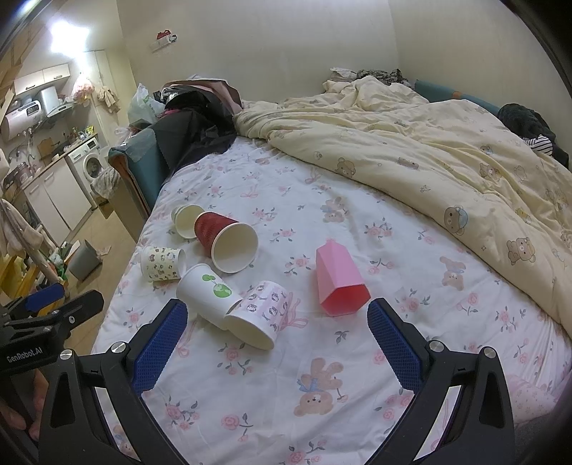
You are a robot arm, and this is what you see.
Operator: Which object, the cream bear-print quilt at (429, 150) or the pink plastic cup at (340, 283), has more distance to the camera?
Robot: The cream bear-print quilt is further.
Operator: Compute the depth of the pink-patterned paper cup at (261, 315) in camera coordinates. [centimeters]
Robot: I'd say 23.6 centimeters.
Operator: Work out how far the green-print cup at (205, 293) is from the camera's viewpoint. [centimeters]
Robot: Depth: 26.6 centimeters.
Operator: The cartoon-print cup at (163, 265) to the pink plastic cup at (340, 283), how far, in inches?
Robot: Straight line: 11.0 inches.
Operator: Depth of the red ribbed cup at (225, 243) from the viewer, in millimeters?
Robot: Looks like 343 millimeters.
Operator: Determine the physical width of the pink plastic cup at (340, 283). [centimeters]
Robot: Somewhere near 5.6 centimeters.
